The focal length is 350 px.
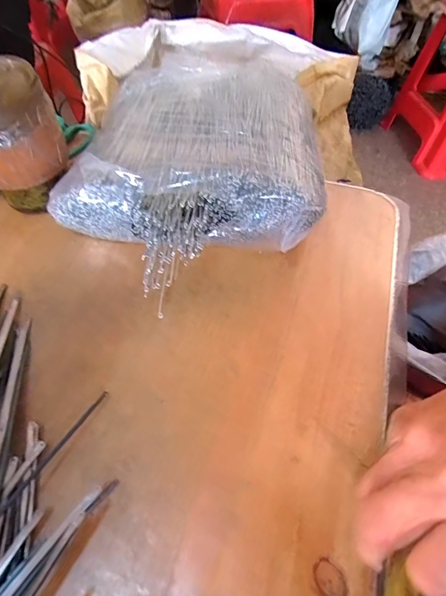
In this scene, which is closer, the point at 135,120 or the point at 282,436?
the point at 282,436

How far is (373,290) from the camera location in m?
0.304

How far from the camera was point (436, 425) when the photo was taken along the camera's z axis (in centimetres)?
15.9

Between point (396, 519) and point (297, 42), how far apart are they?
18.94 inches

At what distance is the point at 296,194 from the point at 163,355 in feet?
0.520

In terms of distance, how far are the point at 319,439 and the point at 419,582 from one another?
0.102 m

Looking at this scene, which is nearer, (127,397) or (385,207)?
(127,397)

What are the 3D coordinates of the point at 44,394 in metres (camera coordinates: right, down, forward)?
(-0.131, 0.070, 0.257)

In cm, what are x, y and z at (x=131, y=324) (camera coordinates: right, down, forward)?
(-7.4, 2.1, 28.3)

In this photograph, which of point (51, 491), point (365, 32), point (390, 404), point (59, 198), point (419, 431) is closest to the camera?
point (419, 431)

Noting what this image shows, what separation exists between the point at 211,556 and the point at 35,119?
339 mm

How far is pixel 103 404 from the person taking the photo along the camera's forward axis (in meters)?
0.251

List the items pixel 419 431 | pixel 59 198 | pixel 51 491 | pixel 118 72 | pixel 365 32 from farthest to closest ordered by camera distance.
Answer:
pixel 365 32, pixel 118 72, pixel 59 198, pixel 51 491, pixel 419 431

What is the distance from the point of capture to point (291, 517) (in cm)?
21.6

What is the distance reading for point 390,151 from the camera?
1451mm

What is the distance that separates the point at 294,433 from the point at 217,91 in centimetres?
32.3

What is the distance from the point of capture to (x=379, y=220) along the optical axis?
1.143 ft

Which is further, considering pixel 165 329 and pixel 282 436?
pixel 165 329

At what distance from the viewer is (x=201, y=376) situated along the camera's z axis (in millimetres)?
261

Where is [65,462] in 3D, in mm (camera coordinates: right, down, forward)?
(-103, 108, 231)

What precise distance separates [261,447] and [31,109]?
314mm

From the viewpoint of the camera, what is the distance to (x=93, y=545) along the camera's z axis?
8.11 inches

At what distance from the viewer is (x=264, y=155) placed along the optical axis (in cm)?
28.2
